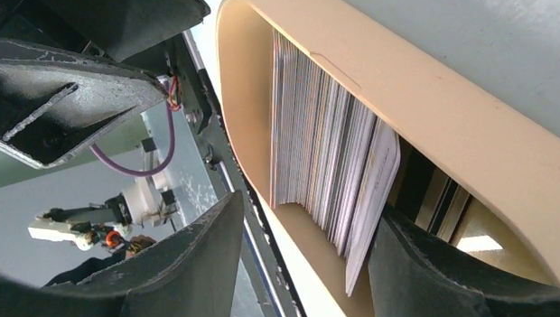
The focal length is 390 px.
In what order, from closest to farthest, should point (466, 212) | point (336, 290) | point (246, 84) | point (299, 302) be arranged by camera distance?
point (466, 212), point (336, 290), point (246, 84), point (299, 302)

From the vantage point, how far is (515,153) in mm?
91

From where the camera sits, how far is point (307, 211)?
19.2cm

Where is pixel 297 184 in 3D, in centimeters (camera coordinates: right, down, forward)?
(0.9, 1.2, 18.3)

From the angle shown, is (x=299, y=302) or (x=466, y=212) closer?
(x=466, y=212)

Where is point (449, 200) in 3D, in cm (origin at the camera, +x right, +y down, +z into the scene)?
(5.8, 1.4, 12.9)

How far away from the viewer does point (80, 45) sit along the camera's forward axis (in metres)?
0.22

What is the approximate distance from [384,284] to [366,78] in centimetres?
6.0

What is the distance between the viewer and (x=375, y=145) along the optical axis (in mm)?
128

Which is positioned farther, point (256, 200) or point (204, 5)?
point (256, 200)

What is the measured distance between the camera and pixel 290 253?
0.33 metres

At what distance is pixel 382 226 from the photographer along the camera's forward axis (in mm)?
115

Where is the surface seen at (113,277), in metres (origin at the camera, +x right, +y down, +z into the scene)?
(-0.030, 0.022, 0.072)

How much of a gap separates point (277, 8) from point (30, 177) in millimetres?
2216

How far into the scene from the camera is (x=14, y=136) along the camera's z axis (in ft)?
0.59

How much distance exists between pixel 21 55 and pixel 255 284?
362 mm

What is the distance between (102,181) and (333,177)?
6.974 ft

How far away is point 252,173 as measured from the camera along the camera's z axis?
21.8cm

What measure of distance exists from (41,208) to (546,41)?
2.23m

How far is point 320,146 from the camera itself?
0.15 metres

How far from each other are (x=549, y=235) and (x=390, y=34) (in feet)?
0.28

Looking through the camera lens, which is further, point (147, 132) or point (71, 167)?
point (71, 167)

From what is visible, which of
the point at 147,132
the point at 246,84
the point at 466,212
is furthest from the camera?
the point at 147,132
